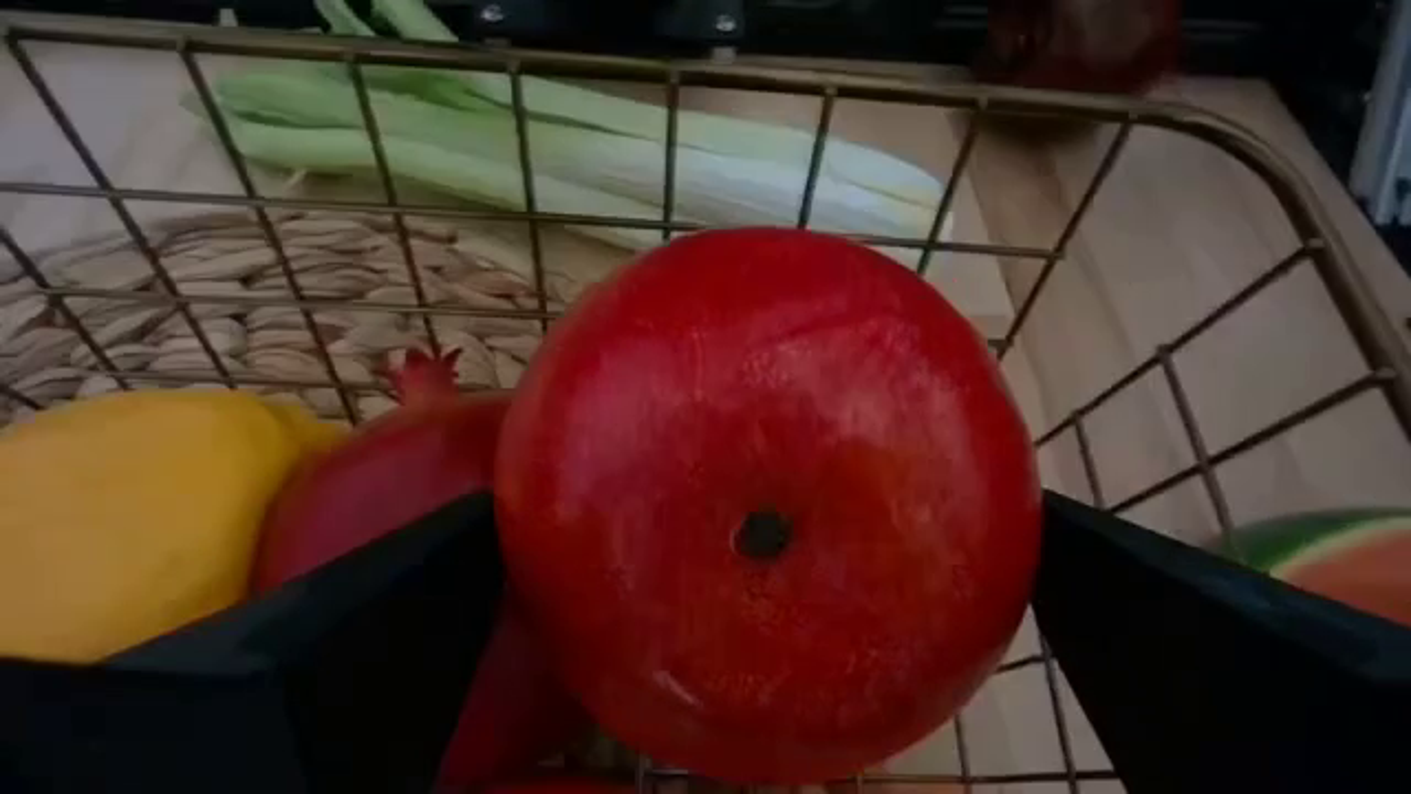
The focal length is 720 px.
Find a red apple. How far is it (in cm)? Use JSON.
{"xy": [768, 497], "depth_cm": 7.9}
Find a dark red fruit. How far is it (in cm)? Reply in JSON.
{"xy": [378, 497], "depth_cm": 13.0}
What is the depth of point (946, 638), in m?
0.08
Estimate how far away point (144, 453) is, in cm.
14.0
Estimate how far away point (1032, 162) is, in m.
0.34
